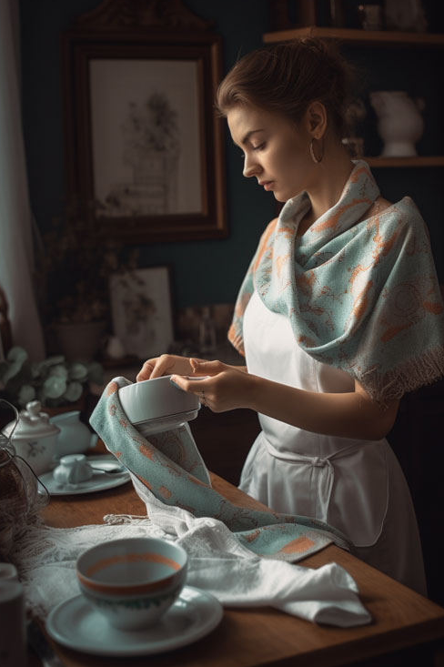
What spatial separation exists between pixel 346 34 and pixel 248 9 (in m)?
0.43

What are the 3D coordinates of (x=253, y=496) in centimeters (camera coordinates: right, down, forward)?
(7, 37, 173)

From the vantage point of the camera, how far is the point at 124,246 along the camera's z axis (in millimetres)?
3004

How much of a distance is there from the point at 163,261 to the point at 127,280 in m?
0.20

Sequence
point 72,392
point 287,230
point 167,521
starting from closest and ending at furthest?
point 167,521, point 287,230, point 72,392

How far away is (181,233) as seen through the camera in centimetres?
310

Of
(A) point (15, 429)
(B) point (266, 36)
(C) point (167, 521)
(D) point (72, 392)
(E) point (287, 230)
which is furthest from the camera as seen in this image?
(B) point (266, 36)

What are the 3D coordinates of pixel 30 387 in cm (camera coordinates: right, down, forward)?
(-60, 17, 241)

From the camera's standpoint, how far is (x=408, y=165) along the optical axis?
3.18 m

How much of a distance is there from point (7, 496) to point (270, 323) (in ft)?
2.51

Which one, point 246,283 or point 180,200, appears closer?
point 246,283

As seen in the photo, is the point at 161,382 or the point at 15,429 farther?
the point at 15,429

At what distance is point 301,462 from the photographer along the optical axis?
5.37 ft

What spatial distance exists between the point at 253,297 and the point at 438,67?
2.16m

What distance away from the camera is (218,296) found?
3233mm

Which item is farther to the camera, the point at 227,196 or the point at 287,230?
the point at 227,196

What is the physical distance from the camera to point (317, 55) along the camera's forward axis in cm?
159

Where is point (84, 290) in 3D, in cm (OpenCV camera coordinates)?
(-51, -16, 283)

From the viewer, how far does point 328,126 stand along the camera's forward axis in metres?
1.60

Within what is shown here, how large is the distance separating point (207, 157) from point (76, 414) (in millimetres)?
1713

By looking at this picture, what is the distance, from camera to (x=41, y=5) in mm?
2796

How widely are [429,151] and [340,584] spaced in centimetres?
291

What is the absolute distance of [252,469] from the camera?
5.83ft
